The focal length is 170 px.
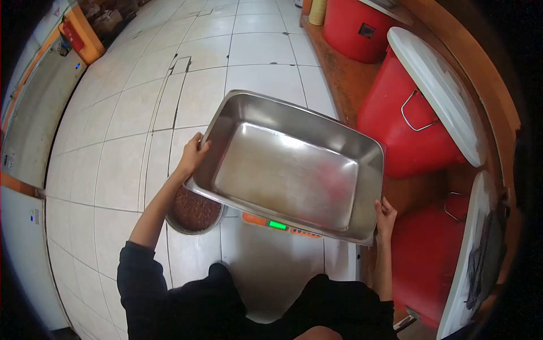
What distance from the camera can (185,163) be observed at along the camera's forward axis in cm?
36.3

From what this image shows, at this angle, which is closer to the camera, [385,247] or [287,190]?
[385,247]

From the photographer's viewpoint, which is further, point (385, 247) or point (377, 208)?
point (377, 208)

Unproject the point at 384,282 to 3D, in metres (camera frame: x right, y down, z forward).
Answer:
(0.310, 0.285, 0.282)

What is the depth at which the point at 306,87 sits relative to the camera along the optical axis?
0.823m

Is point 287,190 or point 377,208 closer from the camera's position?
point 377,208

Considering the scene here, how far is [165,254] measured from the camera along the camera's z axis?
1.907ft

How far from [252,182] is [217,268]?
345mm

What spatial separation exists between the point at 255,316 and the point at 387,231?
0.518m

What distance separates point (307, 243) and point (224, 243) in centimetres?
31.4

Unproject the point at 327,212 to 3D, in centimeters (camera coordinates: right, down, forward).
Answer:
(22.0, 14.4, 53.7)

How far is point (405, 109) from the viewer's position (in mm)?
293

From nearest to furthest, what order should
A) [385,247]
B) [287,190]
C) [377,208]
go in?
[385,247]
[377,208]
[287,190]

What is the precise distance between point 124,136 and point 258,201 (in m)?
0.815

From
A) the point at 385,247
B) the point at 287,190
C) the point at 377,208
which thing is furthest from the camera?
the point at 287,190

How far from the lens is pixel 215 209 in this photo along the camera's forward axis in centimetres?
59.5

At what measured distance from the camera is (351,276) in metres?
0.549

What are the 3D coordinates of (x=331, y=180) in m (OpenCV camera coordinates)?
(0.247, 0.041, 0.578)

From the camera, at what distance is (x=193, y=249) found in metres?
0.599

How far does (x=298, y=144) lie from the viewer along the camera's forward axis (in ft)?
1.985

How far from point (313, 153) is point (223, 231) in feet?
1.447

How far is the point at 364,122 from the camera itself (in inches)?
22.79

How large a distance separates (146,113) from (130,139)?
0.166 meters
